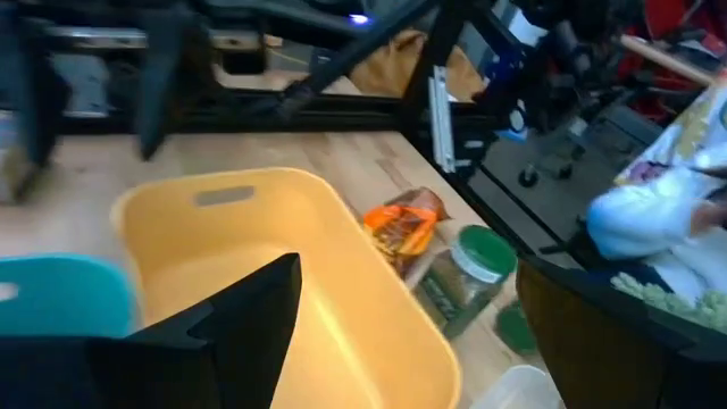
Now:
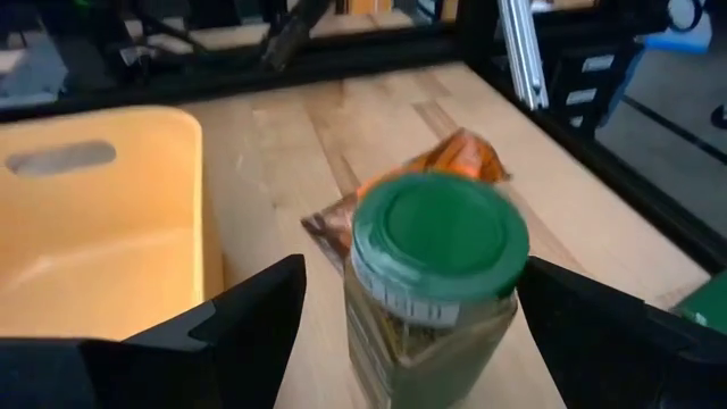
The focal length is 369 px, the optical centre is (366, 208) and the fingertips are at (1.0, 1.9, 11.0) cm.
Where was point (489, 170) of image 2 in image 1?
[439, 214]
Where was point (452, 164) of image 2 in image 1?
[421, 208]
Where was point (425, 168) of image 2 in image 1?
[404, 209]
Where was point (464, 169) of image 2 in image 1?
[429, 212]
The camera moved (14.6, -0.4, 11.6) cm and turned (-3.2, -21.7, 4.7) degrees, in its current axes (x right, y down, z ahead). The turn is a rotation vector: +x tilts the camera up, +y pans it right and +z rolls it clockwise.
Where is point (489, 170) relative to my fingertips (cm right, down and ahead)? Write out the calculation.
Same point in image 1: (439, 214)
Lens distortion: small
Corrected for the turn = (439, 214) rotated by (3.2, 21.7, -4.7) degrees = (604, 179)
Disparity in x = 604 - 489 = 115 px
Pixels from centre = 604 - 366 = 238 px
Depth = (focal length × move right - pixels from centre × move ahead) / disparity = (369 × 14.6 - 238 × 11.6) / 115 = (5387.4 - 2760.8) / 115 = 2626.6 / 115 = 22.8 cm
Right of the camera = (x - centre x) × depth / focal length = (489 - 366) × 22.8 / 369 = 7.6 cm
Down from the camera = (y - centre y) × depth / focal length = (170 - 208) × 22.8 / 369 = -2.3 cm
From the fingertips = (right, down, depth) - fingertips = (7.6, -2.3, 22.8) - (1.0, 1.9, 11.0) = (6.6, -4.2, 11.8) cm
If I closed now, would that point be between the fingertips? no
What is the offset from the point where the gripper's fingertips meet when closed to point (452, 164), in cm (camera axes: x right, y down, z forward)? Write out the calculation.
Same point in image 1: (421, 208)
Lens distortion: small
Corrected for the turn = (421, 208) rotated by (3.2, 21.7, -4.7) degrees = (580, 174)
Disparity in x = 580 - 452 = 128 px
Pixels from centre = 580 - 366 = 214 px
Depth = (focal length × move right - pixels from centre × move ahead) / disparity = (369 × 14.6 - 214 × 11.6) / 128 = (5387.4 - 2482.4) / 128 = 2905 / 128 = 22.7 cm
Right of the camera = (x - centre x) × depth / focal length = (452 - 366) × 22.7 / 369 = 5.3 cm
Down from the camera = (y - centre y) × depth / focal length = (164 - 208) × 22.7 / 369 = -2.7 cm
From the fingertips = (right, down, depth) - fingertips = (5.3, -2.7, 22.7) - (1.0, 1.9, 11.0) = (4.3, -4.6, 11.7) cm
If I closed now, would that point be between the fingertips? no
